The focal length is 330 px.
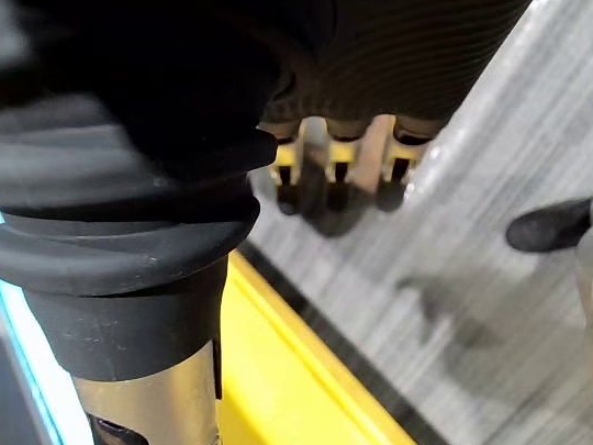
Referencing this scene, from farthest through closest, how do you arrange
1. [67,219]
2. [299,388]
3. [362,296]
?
[362,296]
[299,388]
[67,219]

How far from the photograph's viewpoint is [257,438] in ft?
1.45

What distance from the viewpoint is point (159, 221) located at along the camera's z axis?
0.186ft

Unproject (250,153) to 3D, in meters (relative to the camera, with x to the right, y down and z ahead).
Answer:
(-0.008, -0.013, 0.063)

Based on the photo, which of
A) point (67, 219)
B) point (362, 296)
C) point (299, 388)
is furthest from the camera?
point (362, 296)

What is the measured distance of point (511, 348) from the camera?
19.05 inches

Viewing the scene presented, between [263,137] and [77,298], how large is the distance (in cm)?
4.5

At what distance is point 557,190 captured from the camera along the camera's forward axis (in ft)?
1.57

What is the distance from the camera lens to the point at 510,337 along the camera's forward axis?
48.6 cm

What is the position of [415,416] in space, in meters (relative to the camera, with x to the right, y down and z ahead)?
(0.200, 0.326, 0.536)

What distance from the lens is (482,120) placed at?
53.5 centimetres

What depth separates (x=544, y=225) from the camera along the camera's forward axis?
0.48m

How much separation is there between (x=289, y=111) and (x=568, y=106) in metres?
0.56

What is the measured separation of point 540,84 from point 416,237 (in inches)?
11.16

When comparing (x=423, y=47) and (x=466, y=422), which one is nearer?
(x=423, y=47)

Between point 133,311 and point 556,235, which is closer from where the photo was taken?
point 133,311

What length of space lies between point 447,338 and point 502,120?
1.152 ft

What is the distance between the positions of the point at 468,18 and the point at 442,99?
29 millimetres

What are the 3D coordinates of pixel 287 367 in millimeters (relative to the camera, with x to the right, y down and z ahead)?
(-12, 196, 434)

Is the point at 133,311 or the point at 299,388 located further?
the point at 299,388

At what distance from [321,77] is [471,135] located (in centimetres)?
54.7

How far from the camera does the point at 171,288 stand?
0.06 metres

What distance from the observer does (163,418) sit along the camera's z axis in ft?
0.24
